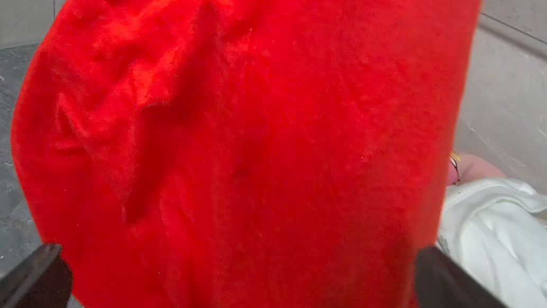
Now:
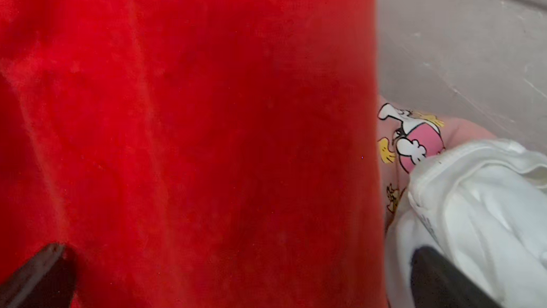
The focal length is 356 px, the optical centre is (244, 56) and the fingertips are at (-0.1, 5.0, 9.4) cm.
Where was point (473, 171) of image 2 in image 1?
[489, 204]
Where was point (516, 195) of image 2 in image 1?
[525, 230]
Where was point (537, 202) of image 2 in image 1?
[543, 239]
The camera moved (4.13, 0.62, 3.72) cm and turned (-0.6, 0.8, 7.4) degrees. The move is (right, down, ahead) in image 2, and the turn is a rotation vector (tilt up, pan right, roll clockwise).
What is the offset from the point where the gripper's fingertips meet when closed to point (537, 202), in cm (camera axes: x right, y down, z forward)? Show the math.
In image 1: (543, 239)
Lens distortion: small, but non-square pixels can throw off triangulation
Depth by eye ≈ 21.9 cm
Right of the camera ≈ 18.2 cm
Down from the camera ≈ 8.4 cm
From the fingertips = (right, down, depth) − fingertips = (18.2, 8.4, 21.9) − (-0.1, 5.0, 9.4) = (18.3, 3.4, 12.5) cm
Is that point where the fingertips would close? no
